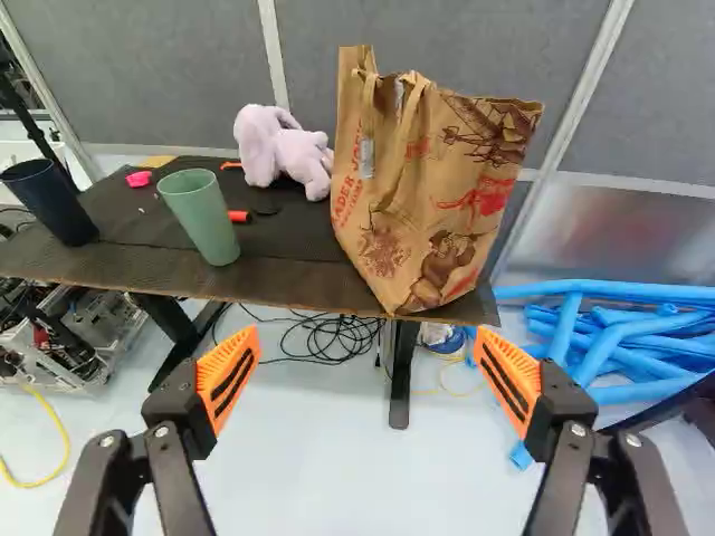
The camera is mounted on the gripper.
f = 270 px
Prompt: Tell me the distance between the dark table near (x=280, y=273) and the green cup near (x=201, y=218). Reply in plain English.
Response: In the real scene, the dark table near (x=280, y=273) and the green cup near (x=201, y=218) are separated by 6.4 in, point to point.

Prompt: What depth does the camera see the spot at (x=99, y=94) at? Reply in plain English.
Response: In this image, the depth of the spot at (x=99, y=94) is roughly 33.0 in.

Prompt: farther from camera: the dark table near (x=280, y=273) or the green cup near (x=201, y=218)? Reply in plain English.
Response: Depth comparison of the dark table near (x=280, y=273) and the green cup near (x=201, y=218): the farther is the dark table.

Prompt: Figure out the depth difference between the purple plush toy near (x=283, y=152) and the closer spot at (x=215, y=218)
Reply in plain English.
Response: The front-to-back separation from the spot at (x=215, y=218) back to the purple plush toy near (x=283, y=152) is 8.3 in.

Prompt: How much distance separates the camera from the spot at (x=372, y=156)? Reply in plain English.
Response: The spot at (x=372, y=156) has a depth from the camera of 17.4 in.

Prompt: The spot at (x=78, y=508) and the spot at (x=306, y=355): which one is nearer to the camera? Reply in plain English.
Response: Between the spot at (x=78, y=508) and the spot at (x=306, y=355), the one more in the foreground is the spot at (x=78, y=508).

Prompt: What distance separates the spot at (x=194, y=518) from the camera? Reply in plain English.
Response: The spot at (x=194, y=518) is at a depth of 3.1 in.

